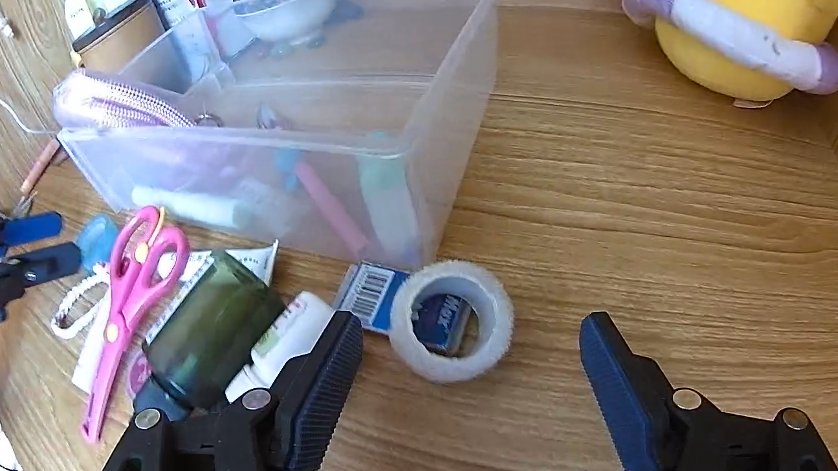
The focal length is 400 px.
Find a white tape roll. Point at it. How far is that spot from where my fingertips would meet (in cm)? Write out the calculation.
Where the fingertips would meet: at (471, 332), depth ≈ 12.9 cm
White tape roll: at (463, 280), depth ≈ 12.7 cm
Forward = object depth − fingertip depth = 12.7 − 12.9 = -0.2 cm
Right of the fingertips ≈ -0.3 cm
Down from the fingertips ≈ -1.8 cm
Straight-line distance = √(forward² + right² + down²) = √((-0.2)² + (-0.3)² + (-1.8)²) = 1.8 cm
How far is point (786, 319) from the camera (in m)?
0.13
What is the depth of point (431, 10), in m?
0.22
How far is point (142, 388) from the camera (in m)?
0.10
